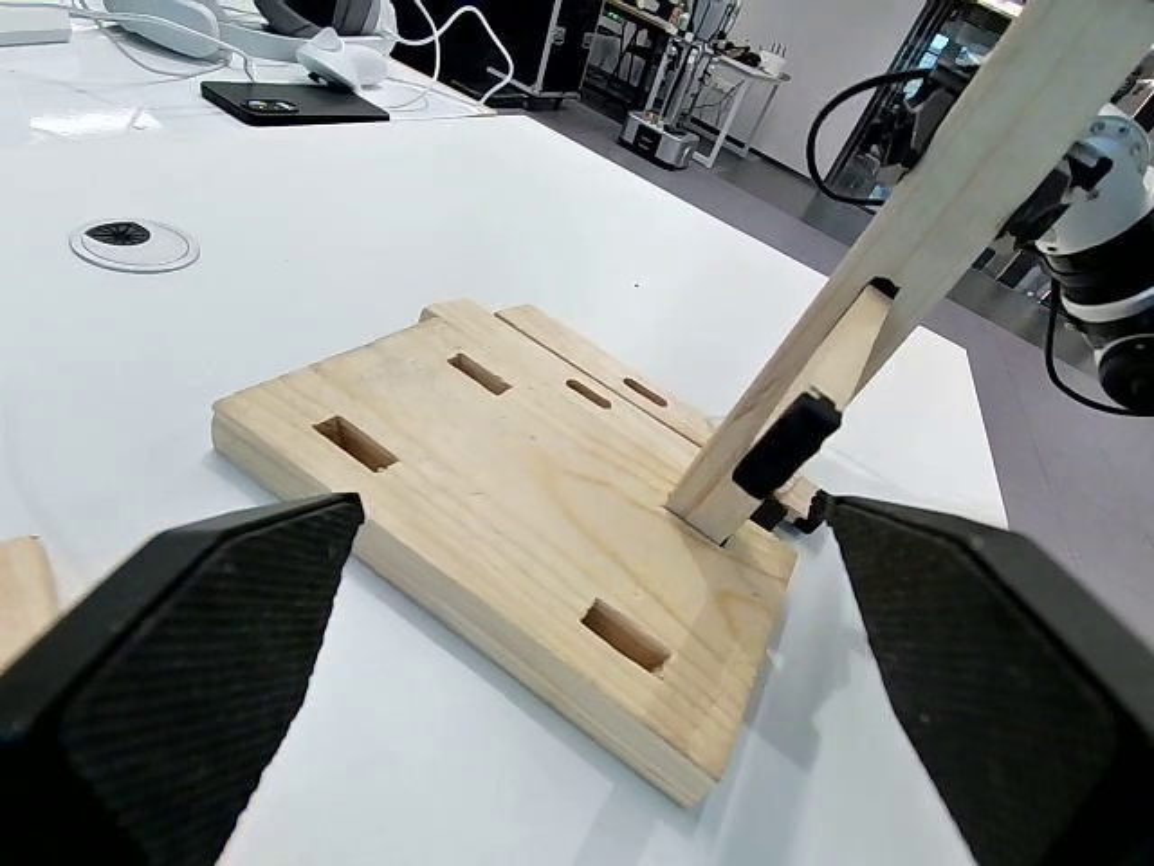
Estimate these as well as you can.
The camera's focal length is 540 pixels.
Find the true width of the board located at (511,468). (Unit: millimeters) The real-world width of the board located at (511,468) is close to 232 mm.
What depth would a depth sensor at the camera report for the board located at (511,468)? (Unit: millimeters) The depth of the board located at (511,468) is 247 mm.
